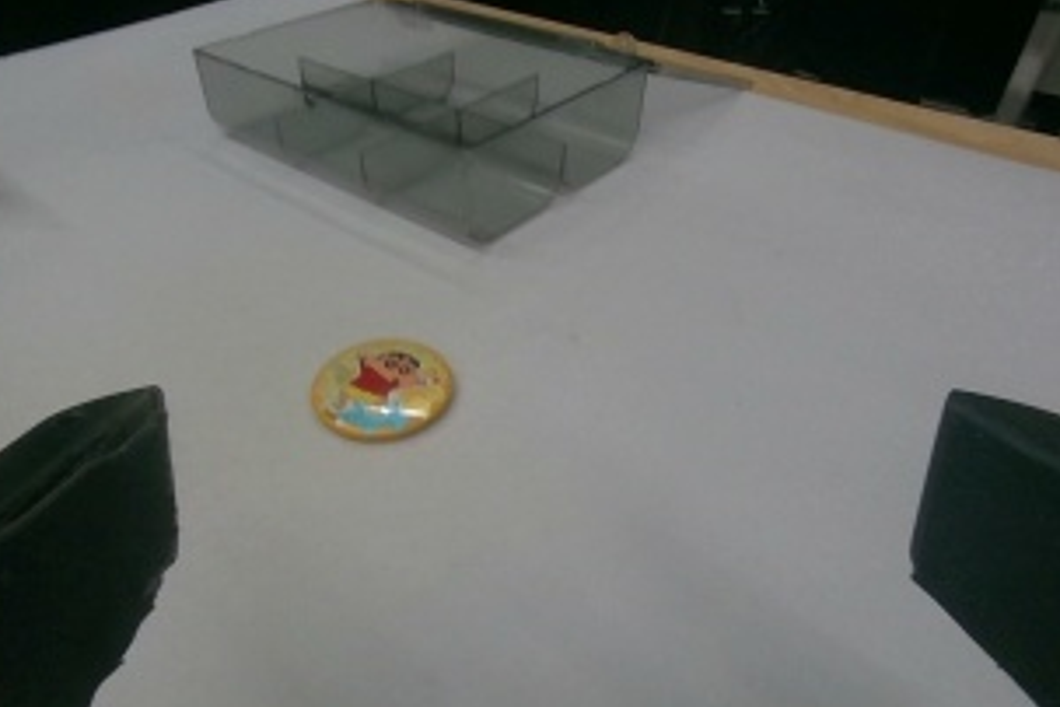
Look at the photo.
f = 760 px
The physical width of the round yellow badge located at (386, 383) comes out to 4 cm.
